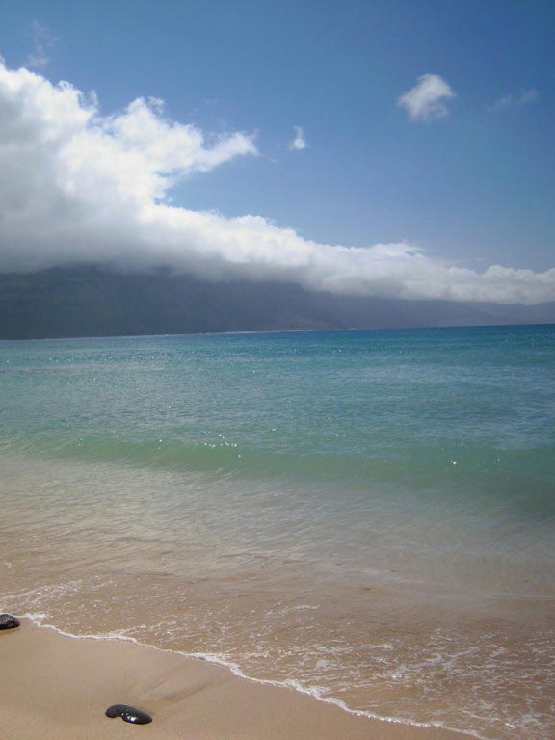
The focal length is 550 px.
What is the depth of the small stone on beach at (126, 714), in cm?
394.7
